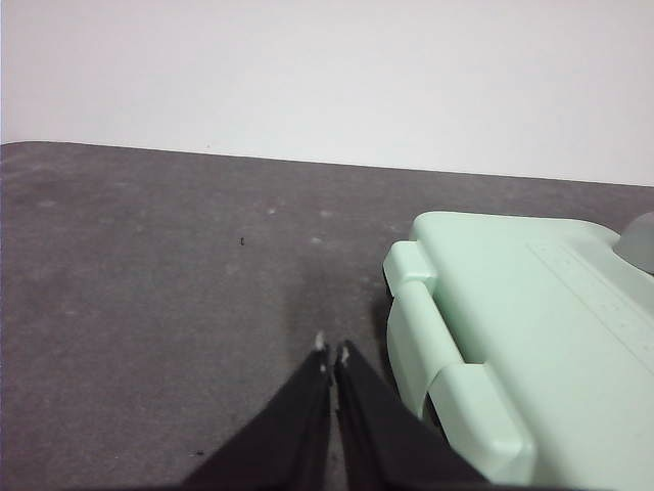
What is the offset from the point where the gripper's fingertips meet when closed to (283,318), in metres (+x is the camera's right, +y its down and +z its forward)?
(-0.040, 0.026, 0.234)

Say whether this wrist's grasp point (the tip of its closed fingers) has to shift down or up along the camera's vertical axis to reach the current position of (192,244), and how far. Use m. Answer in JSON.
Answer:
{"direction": "up", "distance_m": 0.031}

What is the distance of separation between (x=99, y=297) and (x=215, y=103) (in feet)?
1.251

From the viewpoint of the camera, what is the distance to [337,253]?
18.14 inches

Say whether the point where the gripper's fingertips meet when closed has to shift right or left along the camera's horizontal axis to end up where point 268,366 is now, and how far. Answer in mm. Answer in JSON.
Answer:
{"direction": "left", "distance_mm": 45}

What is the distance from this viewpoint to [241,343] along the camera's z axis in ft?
1.076

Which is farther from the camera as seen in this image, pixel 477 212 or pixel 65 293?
pixel 477 212

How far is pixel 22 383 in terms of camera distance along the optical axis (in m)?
0.276

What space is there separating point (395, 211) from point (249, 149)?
253 mm

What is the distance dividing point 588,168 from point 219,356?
712 mm

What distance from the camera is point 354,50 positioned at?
2.109ft

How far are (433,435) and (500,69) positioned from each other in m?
0.704

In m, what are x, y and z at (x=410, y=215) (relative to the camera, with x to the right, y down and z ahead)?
(0.093, -0.038, 0.568)

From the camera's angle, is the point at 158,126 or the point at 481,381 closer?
the point at 481,381

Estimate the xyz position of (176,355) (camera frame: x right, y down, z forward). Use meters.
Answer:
(-0.105, 0.073, 0.310)

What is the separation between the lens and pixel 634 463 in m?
0.164

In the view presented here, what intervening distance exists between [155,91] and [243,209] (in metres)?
0.246

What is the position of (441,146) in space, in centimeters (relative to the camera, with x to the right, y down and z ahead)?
(16.8, -15.6, 72.9)

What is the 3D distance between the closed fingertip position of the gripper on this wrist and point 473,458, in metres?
0.094

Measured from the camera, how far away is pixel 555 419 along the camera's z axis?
0.180 metres

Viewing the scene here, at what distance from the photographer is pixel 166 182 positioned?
0.573 metres

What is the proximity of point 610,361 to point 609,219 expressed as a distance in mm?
494

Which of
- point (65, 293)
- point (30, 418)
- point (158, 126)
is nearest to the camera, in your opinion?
point (30, 418)

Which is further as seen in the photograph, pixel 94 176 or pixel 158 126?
pixel 158 126

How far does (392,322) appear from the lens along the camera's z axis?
11.77 inches

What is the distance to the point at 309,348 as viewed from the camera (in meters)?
0.331

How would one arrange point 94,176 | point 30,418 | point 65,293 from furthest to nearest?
point 94,176 → point 65,293 → point 30,418
